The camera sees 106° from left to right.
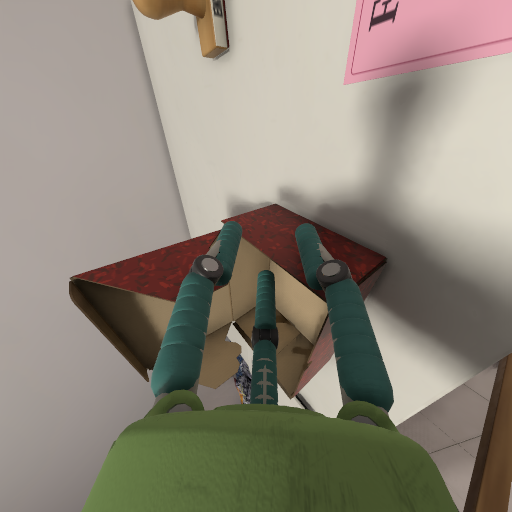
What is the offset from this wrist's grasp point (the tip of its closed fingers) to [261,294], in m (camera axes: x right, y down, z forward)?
(-0.004, 0.026, 0.004)

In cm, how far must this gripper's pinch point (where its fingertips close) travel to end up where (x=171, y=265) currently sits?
7.3

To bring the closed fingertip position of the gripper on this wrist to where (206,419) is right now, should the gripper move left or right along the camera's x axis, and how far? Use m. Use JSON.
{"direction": "left", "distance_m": 0.016}

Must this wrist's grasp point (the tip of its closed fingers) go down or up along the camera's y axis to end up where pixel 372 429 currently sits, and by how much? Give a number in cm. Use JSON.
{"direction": "down", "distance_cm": 3.0}

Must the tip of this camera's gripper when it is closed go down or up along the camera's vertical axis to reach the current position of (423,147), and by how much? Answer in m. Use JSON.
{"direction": "up", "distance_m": 0.060}

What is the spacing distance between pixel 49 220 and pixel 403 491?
0.544 meters

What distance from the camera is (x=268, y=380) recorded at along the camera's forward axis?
3.79 inches

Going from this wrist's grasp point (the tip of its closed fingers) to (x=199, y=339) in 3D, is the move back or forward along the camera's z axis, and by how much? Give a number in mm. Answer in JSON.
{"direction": "back", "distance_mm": 66}

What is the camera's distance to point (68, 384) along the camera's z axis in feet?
1.776

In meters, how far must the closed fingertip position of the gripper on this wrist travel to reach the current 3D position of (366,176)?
0.089

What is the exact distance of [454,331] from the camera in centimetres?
12.6

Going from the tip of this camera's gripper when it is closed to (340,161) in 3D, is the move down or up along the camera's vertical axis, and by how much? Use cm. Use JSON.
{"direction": "up", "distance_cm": 7.1}

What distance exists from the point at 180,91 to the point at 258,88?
18.7 centimetres

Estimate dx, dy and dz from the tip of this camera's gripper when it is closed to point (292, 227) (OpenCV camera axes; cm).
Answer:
(2.5, -2.7, 4.2)

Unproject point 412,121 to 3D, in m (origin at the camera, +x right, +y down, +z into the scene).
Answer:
(0.085, -0.073, 0.104)

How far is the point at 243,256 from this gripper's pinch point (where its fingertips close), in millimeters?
97

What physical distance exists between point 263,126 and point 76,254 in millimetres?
474

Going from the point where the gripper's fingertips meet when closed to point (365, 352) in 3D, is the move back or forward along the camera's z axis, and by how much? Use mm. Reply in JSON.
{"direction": "back", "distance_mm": 72}

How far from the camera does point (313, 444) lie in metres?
0.029

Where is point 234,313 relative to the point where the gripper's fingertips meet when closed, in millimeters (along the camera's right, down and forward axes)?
(-39, 82, 145)
